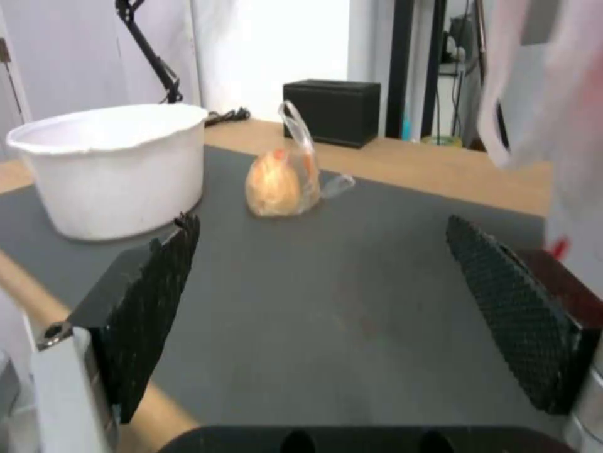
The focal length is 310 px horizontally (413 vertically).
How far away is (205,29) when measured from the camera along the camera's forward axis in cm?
96.0

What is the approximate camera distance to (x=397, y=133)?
886mm

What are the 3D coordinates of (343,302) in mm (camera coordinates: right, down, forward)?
(40, 55, 295)

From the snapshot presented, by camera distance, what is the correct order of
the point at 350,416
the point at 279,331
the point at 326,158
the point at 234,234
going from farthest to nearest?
the point at 326,158
the point at 234,234
the point at 279,331
the point at 350,416

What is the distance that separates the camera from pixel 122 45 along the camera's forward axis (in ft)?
3.762

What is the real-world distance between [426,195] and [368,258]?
16.6 cm

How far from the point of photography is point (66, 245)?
1.239 feet

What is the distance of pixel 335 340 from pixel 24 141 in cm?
41.8

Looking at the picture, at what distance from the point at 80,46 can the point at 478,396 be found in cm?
135.8

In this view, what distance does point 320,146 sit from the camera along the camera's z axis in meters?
0.680

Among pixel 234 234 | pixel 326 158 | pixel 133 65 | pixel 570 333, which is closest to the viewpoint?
pixel 570 333

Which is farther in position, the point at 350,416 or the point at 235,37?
the point at 235,37

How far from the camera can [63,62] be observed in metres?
1.035

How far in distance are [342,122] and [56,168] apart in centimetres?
50.7

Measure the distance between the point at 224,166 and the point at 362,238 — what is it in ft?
1.022

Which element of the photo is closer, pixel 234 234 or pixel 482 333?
pixel 482 333

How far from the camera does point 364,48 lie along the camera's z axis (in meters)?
0.816

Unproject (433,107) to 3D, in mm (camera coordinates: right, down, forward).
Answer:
(562, -384, 1314)

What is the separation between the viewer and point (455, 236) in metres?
0.124

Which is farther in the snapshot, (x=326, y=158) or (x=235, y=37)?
(x=235, y=37)

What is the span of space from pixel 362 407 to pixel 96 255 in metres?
0.330

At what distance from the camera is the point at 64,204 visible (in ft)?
1.124

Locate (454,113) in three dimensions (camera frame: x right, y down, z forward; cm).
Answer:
(88.8, -49.7, 178.1)
